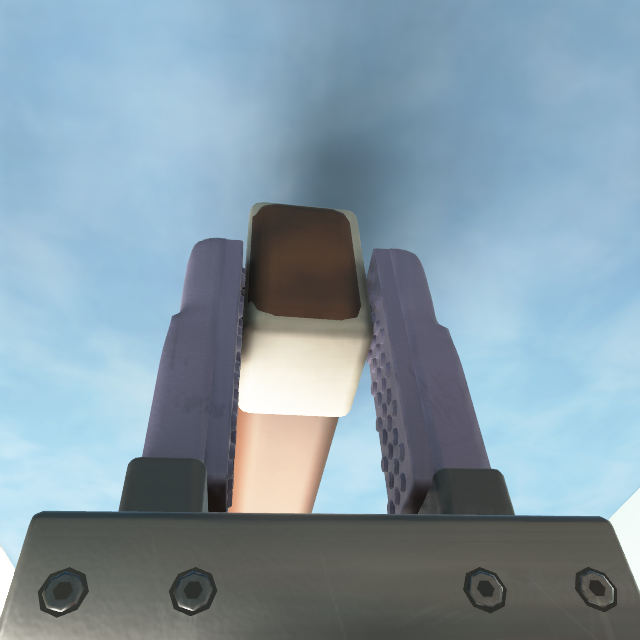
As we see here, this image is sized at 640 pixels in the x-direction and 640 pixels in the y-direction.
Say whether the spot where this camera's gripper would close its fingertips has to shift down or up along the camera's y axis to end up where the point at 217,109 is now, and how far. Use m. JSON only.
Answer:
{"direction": "up", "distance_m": 0.046}

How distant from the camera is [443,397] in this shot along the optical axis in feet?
0.319

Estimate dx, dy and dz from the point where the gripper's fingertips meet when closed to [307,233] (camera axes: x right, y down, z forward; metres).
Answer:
(0.000, -0.009, 0.001)

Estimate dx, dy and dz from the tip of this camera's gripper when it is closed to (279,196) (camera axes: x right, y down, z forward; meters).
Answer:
(-0.009, -0.027, 0.051)

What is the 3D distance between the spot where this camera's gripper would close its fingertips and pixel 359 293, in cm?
1.4

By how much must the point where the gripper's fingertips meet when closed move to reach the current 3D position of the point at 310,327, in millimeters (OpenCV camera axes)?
(1, 12, -15)

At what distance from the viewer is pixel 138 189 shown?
0.178 m

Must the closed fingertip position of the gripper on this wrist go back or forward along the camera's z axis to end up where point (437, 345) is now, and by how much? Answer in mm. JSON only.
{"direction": "back", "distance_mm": 24}

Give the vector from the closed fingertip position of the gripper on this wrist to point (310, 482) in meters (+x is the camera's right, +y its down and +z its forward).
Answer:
(0.001, 0.053, 0.027)

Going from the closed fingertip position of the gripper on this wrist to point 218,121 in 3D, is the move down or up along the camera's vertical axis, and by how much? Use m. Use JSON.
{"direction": "up", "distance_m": 0.044}

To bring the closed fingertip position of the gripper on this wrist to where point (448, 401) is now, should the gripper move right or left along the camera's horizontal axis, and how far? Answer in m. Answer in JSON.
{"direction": "right", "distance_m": 0.024}

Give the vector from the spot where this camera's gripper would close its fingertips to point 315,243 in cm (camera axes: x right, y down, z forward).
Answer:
(0.2, -0.6, -0.2)

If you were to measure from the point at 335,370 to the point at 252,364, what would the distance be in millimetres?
17

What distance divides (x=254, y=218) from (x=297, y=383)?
3.9cm

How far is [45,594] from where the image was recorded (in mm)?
60

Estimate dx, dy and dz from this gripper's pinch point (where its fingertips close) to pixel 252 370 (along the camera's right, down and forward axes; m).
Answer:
(-0.011, 0.020, -0.009)

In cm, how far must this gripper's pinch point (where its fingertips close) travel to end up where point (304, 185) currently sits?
5.8

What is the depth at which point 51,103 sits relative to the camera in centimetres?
15.8

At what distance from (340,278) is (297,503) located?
0.073m

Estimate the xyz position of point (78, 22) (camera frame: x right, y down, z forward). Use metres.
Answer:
(-0.058, -0.072, 0.144)
